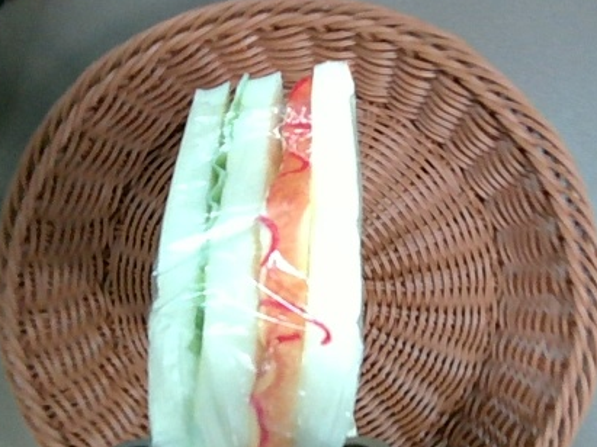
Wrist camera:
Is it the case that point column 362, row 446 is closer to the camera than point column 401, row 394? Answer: Yes
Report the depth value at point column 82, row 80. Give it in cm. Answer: 26.2 cm
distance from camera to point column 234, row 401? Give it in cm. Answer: 11.6 cm
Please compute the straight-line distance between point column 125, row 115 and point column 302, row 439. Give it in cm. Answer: 20.9 cm
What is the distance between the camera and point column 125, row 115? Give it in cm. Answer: 27.9 cm
